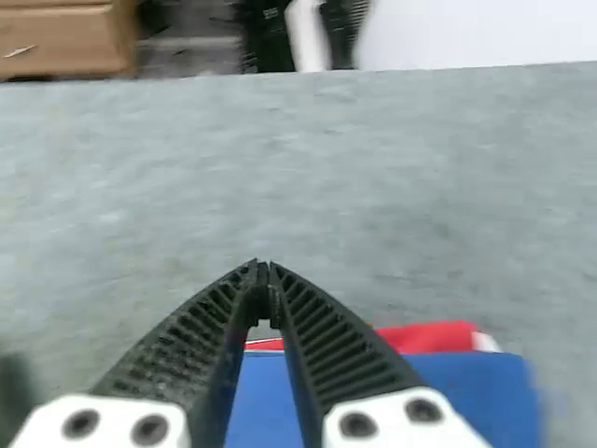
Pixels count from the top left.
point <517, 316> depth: 11.1 inches
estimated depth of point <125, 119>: 12.2 inches
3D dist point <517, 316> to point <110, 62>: 38.8 inches
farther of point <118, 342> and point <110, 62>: point <110, 62>
